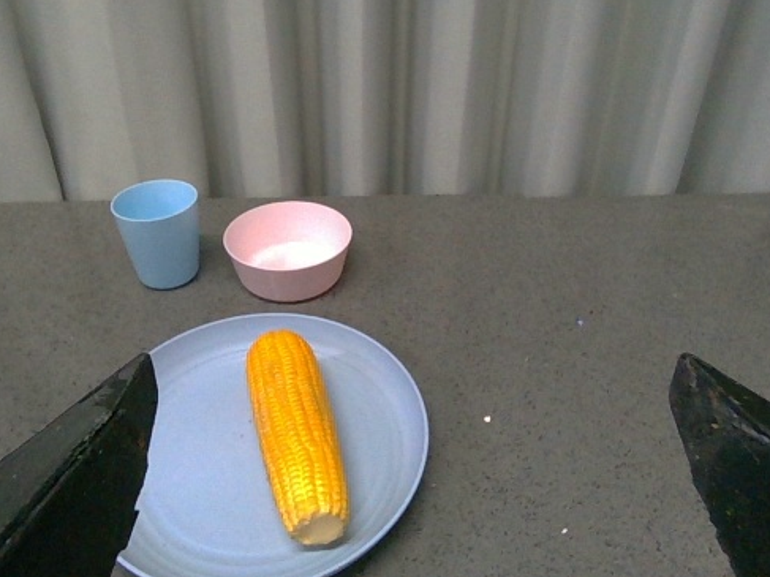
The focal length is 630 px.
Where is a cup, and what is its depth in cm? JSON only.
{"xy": [174, 264], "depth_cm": 57.5}
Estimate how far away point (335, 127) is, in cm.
73.4
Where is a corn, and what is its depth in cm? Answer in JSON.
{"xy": [293, 414], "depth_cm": 38.9}
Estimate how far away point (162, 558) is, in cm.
34.5
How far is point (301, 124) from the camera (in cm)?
73.9
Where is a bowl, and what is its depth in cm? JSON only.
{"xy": [286, 245], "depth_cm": 63.8}
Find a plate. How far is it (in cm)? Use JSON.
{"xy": [209, 538], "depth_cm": 36.5}
